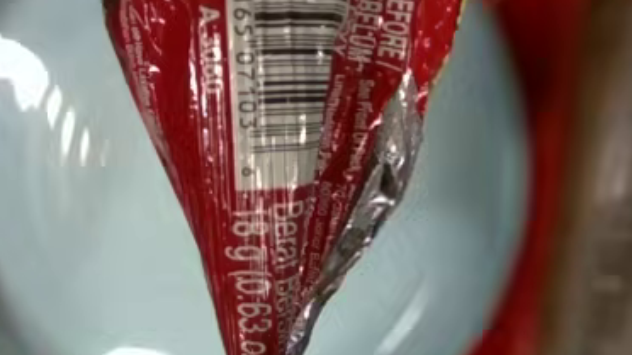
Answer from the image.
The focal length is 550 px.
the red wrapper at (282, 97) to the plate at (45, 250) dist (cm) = 13.7
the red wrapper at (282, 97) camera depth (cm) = 6.9
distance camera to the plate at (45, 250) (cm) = 17.1
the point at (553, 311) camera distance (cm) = 17.4
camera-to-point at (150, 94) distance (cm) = 7.2
